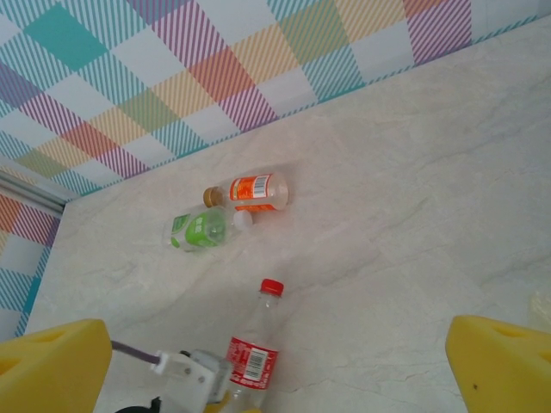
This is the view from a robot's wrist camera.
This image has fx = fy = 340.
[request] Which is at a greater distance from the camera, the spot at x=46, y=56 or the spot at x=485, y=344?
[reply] spot at x=46, y=56
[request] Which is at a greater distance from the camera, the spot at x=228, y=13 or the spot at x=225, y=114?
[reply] spot at x=225, y=114
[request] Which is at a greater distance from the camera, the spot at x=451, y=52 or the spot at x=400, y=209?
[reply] spot at x=451, y=52
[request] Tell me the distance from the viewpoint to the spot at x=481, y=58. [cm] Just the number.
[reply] 50.8
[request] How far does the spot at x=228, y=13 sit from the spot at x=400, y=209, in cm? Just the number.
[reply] 37.9
